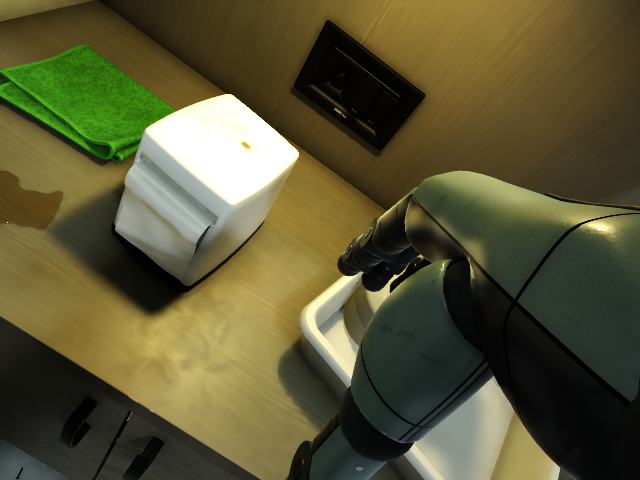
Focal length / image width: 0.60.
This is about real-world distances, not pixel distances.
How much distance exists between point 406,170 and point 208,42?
0.37 m

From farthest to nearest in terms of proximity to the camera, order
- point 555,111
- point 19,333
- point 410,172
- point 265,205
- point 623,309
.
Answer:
point 410,172 > point 555,111 > point 265,205 > point 19,333 > point 623,309

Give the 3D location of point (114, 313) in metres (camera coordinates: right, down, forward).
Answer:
(-0.198, 0.071, 0.377)

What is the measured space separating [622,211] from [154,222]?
14.62 inches

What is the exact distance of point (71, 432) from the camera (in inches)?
16.47

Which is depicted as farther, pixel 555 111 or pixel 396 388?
pixel 555 111

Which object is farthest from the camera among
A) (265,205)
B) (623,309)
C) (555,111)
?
(555,111)

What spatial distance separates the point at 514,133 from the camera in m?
0.53

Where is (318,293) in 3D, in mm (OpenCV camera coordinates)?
(-2, 70, 509)

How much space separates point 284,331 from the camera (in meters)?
0.45

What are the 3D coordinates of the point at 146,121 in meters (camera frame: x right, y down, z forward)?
(-0.224, -0.153, 0.506)

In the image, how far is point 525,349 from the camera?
0.06m

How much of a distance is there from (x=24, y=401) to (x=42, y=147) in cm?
38.2

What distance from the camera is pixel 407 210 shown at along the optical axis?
132 millimetres

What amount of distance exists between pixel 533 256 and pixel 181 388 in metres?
0.37

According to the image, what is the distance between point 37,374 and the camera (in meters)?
0.45

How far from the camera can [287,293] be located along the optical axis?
486mm

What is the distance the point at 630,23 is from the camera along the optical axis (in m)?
0.42

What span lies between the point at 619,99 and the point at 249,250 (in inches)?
19.03

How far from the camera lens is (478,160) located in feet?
1.88

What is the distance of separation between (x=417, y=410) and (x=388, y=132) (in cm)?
54.0

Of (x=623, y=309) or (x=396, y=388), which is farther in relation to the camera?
(x=396, y=388)

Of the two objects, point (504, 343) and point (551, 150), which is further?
point (551, 150)
